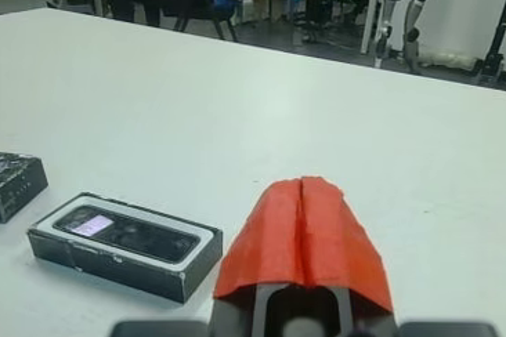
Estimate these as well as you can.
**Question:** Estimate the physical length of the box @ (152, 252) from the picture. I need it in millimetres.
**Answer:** 111 millimetres

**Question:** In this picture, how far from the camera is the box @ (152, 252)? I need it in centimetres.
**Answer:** 24.2 centimetres

